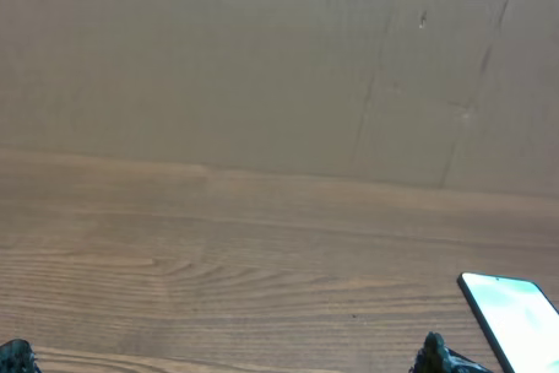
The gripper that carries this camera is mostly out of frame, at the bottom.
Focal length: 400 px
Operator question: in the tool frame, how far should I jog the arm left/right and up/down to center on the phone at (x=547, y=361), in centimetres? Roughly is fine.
25 centimetres right, 17 centimetres down

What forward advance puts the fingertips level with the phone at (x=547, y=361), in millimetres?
165 millimetres

